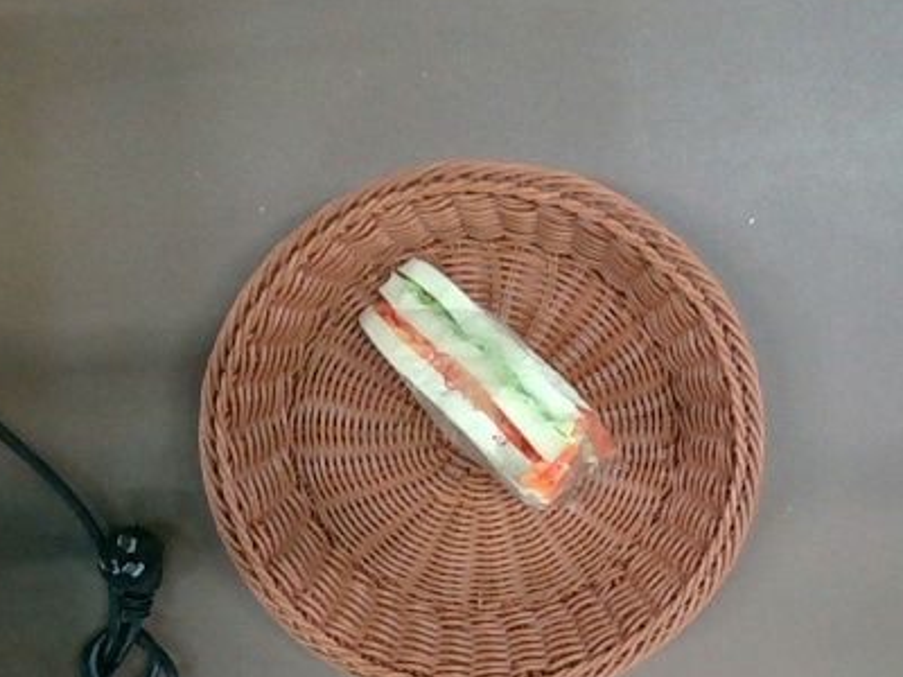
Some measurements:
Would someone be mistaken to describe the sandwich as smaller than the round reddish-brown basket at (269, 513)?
no
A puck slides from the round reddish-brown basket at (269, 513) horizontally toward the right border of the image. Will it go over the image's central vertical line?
yes
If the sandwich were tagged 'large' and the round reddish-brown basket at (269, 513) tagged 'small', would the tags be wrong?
yes
